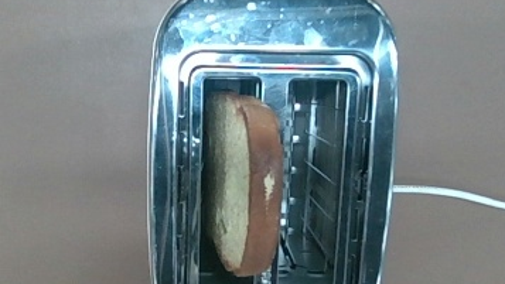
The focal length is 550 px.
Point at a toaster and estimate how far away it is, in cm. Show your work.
Pixel: (269, 9)
Endpoints: (149, 169), (394, 177)
Size in the image = √((394 − 149)² + (177 − 169)²) = 245 px
Physical size ≈ 15.4 cm
Depth = focal length × physical size / size in the image = 550 × 15.4 / 245 = 34.6 cm
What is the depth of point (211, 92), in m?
0.357
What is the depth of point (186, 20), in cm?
32.8
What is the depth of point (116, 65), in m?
0.513
